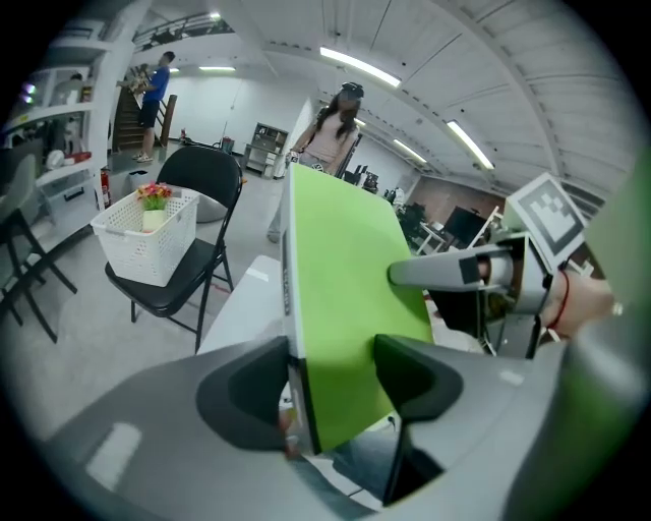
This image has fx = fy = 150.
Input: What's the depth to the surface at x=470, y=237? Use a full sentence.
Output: From where the picture was taken, the surface at x=470, y=237 is about 272 cm away.
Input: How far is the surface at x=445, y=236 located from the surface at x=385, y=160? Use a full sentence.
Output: The 3D distance between the surface at x=445, y=236 and the surface at x=385, y=160 comes to 364 cm.
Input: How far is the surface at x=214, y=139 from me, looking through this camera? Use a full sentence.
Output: The surface at x=214, y=139 lies at roughly 293 cm from the camera.
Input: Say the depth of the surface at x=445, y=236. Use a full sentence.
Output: The estimated depth of the surface at x=445, y=236 from the camera is 362 cm.
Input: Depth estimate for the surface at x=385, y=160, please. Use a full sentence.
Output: The camera is separated from the surface at x=385, y=160 by 506 cm.
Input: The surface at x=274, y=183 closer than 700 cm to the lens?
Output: Yes
